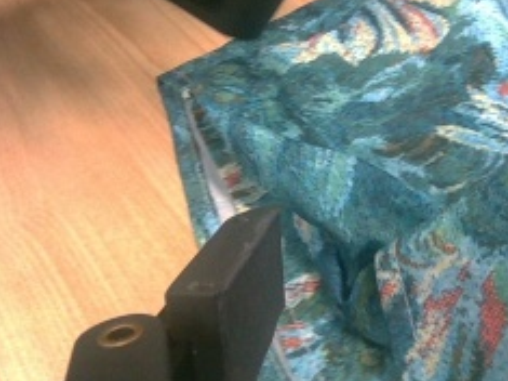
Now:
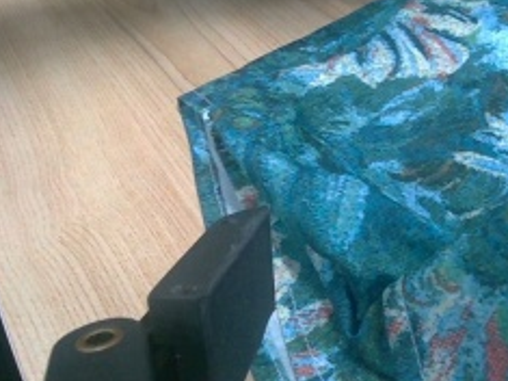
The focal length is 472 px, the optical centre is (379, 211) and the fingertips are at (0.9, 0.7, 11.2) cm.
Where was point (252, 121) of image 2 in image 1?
[234, 96]
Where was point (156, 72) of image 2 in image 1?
[121, 56]
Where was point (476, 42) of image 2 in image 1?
[457, 13]
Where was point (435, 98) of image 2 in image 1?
[418, 75]
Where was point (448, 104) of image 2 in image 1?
[431, 81]
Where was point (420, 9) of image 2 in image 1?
out of view
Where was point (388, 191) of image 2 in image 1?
[374, 162]
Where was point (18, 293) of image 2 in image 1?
out of view
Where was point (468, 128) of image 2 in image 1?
[450, 102]
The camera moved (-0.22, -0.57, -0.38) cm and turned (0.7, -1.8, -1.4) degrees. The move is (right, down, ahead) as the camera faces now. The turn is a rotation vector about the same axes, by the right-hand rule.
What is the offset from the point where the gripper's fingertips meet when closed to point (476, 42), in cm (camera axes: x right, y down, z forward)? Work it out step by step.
Match in image 1: (457, 13)
Lens distortion: small
With the camera's turn undone = (457, 13) rotated by (-0.7, 1.8, 1.4) degrees = (477, 21)
Parallax in y = 21 - 42 = -21 px
Pixels from centre = 21 - 211 = -190 px
Depth = (focal length * move down - pixels from centre * move ahead) / parallax = (472 * (-0.57) - (-190) * (-0.38)) / (-21) = (-269.04 - 72.2) / (-21) = -341.24 / (-21) = 16.2 cm
Right of the camera = (x - centre x) * depth / focal length = (476 - 379) * 16.2 / 472 = 3.3 cm
Down from the camera = (y - centre y) * depth / focal length = (42 - 211) * 16.2 / 472 = -5.8 cm
Offset = (right, down, depth) - fingertips = (3.3, -5.8, 16.2) - (0.9, 0.7, 11.2) = (2.4, -6.5, 5.0) cm
Is that point where the fingertips would close? no
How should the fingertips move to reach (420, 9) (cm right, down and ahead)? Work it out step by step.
Match in image 1: out of view, so can't triangulate
Estimated depth ≈ 18.2 cm
Right of the camera = (x - centre x) * depth / focal length = (420 - 379) * 18.2 / 472 = 1.6 cm
Down from the camera = (y - centre y) * depth / focal length = (9 - 211) * 18.2 / 472 = -7.8 cm
Offset = (right, down, depth) - fingertips = (1.6, -7.8, 18.2) - (0.9, 0.7, 11.2) = (0.7, -8.5, 7.0) cm
Is that point where the fingertips would close? no
